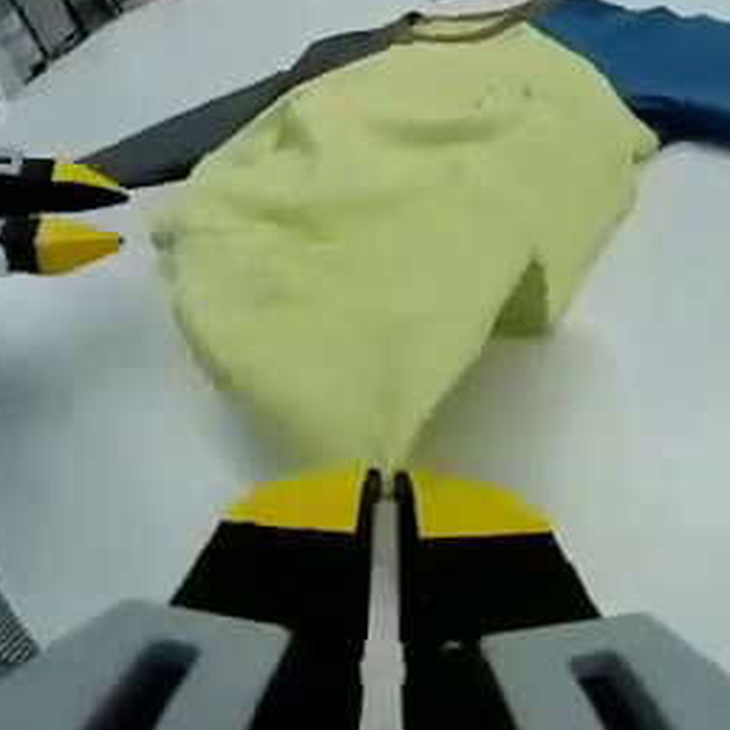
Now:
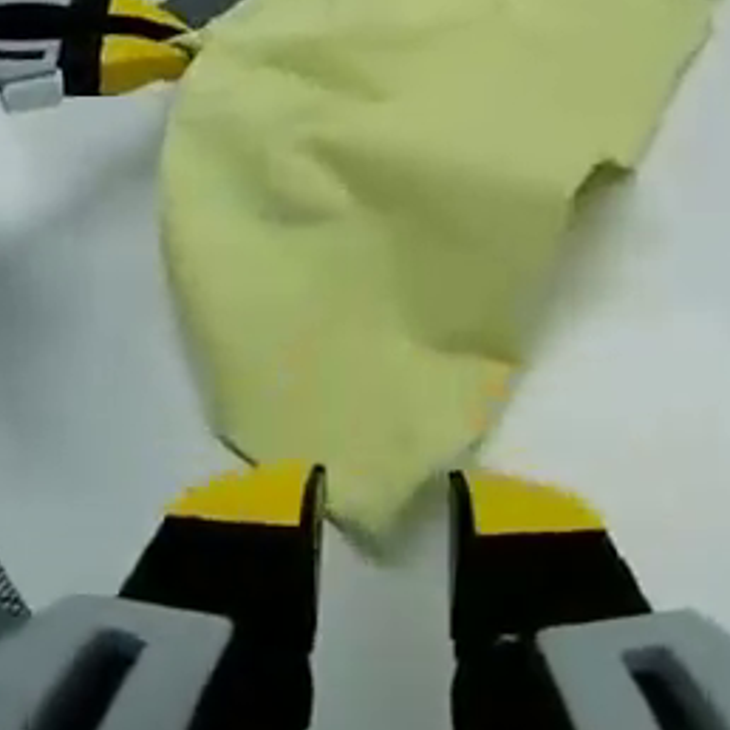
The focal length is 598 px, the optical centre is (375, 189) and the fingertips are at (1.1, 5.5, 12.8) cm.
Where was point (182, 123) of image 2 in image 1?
[184, 259]
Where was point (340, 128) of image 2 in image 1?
[314, 296]
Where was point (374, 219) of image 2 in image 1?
[340, 370]
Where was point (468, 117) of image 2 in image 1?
[418, 286]
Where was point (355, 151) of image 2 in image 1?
[325, 322]
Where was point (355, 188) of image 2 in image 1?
[321, 351]
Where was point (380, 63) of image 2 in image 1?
[352, 230]
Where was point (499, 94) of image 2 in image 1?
[446, 263]
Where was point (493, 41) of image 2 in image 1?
[449, 208]
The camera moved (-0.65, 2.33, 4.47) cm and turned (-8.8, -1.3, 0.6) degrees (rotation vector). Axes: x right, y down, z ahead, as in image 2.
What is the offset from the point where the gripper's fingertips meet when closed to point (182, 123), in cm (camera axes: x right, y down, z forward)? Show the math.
In image 1: (184, 259)
Lens distortion: too large to triangulate
Depth by eye ≈ 22.0 cm
Right of the camera ≈ -7.4 cm
Down from the camera ≈ -2.5 cm
Offset = (right, down, depth) - fingertips = (-7.4, -2.5, 22.0) - (1.1, 5.5, 12.8) = (-8.5, -8.0, 9.2) cm
If I closed now, would that point be between the fingertips? no
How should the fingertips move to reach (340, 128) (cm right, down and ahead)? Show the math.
In image 1: (314, 296)
Lens distortion: small
Corrected for the turn = (314, 296) rotated by (8.8, 1.3, -0.6) degrees = (329, 203)
Disparity in y = 203 - 128 = 75 px
Pixels from centre = 203 - 189 = 14 px
Depth = (focal length × move down - pixels from centre × move ahead) / disparity = (598 × 2.33 - 14 × 4.47) / 75 = (1393.34 - 62.58) / 75 = 1330.76 / 75 = 17.7 cm
Right of the camera = (x - centre x) × depth / focal length = (340 - 375) × 17.7 / 598 = -1.0 cm
Down from the camera = (y - centre y) × depth / focal length = (128 - 189) × 17.7 / 598 = -1.8 cm
Offset = (right, down, depth) - fingertips = (-1.0, -1.8, 17.7) - (1.1, 5.5, 12.8) = (-2.1, -7.3, 4.9) cm
If I closed now, would that point be between the fingertips? no
